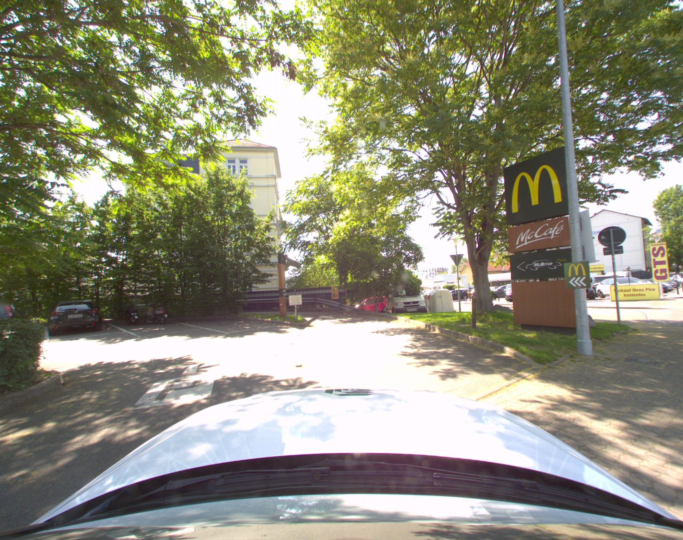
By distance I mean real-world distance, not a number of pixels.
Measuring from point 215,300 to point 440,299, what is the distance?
13696 millimetres

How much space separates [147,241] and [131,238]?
0.98 meters

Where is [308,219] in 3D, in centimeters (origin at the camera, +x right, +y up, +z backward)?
(-227, 346, -2031)

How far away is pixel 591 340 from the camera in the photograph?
644cm

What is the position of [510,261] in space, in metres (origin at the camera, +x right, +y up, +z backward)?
(4.56, 0.23, -7.67)

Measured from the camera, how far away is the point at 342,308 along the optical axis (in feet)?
59.7

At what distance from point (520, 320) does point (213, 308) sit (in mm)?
15371

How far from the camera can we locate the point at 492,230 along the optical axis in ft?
30.4

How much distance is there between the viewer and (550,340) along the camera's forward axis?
589cm

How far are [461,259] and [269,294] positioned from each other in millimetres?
13379

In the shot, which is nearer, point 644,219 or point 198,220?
point 198,220

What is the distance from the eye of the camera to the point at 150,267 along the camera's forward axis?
52.1ft

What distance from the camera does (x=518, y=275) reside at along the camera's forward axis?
7.51 metres

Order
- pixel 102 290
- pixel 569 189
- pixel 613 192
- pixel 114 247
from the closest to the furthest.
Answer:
pixel 569 189
pixel 613 192
pixel 114 247
pixel 102 290

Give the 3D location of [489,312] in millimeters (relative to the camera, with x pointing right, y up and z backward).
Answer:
(4874, -1374, -9318)

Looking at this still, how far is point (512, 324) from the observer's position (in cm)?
819

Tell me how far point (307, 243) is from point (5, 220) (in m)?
15.2

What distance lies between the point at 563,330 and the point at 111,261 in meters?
19.2

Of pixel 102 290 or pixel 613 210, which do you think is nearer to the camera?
pixel 102 290

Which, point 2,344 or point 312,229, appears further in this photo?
point 312,229

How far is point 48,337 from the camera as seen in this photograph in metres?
5.16

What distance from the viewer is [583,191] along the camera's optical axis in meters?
7.74

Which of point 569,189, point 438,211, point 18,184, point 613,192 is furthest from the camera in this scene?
point 438,211
